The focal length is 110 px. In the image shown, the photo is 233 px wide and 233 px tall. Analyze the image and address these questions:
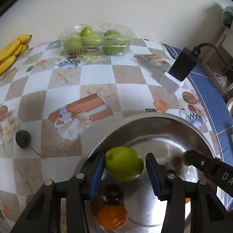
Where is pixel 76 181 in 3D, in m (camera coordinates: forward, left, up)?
(0.065, 0.029, -0.046)

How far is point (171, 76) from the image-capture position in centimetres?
20.5

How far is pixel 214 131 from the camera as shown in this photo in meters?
0.20

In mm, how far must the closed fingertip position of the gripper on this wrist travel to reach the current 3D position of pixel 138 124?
44

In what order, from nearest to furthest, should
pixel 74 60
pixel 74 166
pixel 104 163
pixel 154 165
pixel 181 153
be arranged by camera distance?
1. pixel 154 165
2. pixel 104 163
3. pixel 74 166
4. pixel 181 153
5. pixel 74 60

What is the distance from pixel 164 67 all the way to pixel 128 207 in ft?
1.07

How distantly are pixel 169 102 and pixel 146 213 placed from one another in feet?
0.68

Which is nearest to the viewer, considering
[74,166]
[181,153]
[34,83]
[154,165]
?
[154,165]

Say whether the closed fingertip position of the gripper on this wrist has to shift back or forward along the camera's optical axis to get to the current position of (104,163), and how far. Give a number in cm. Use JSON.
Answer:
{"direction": "back", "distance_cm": 1.7}

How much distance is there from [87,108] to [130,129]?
0.253ft

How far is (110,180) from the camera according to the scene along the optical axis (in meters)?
0.13

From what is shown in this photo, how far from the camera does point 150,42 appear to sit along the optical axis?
33.4cm

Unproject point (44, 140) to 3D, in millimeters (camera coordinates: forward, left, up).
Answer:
(139, 110, -34)

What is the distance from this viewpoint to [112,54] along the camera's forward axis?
250mm

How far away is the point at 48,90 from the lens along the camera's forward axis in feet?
0.58

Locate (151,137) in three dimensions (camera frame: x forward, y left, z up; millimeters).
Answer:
(159, -53, -31)

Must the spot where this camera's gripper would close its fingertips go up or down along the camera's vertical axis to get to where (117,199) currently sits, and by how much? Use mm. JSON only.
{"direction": "down", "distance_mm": 51}

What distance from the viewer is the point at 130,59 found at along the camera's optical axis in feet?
0.84

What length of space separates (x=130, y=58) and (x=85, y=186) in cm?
28.1

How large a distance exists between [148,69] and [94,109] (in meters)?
0.17

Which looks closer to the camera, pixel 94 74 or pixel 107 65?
pixel 94 74

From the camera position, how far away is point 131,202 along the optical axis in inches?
4.55

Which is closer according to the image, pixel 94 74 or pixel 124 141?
pixel 124 141

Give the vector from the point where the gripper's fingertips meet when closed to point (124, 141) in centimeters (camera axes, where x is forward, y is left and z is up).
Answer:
(1.8, -0.2, 1.3)

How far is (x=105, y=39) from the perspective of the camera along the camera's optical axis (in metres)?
0.21

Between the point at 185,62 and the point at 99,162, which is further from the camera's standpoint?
the point at 185,62

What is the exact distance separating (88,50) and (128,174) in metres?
0.27
